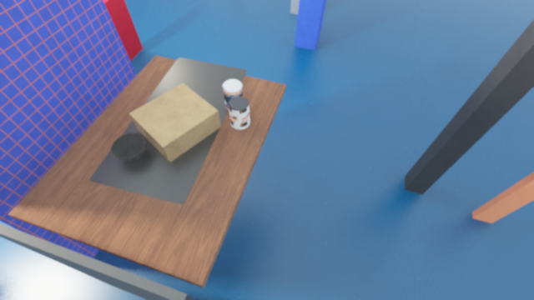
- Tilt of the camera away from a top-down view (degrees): 36
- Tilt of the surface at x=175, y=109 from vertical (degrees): 90
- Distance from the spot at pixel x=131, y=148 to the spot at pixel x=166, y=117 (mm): 173
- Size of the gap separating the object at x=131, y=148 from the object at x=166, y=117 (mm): 13
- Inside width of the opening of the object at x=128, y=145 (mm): 109
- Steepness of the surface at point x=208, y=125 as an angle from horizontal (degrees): 90
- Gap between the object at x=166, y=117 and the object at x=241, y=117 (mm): 38
